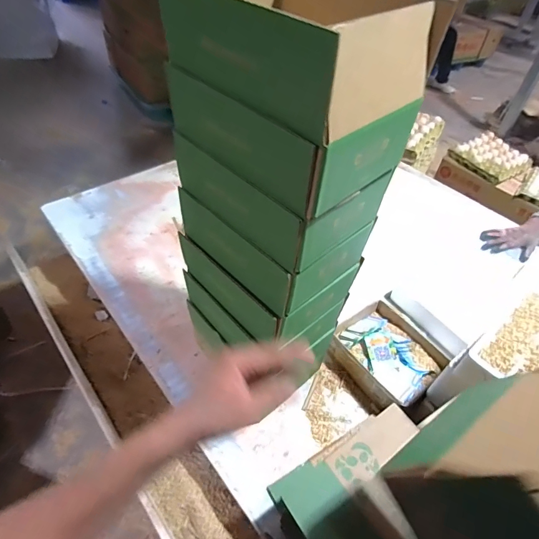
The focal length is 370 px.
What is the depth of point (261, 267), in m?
0.553
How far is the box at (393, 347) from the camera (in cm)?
86.2
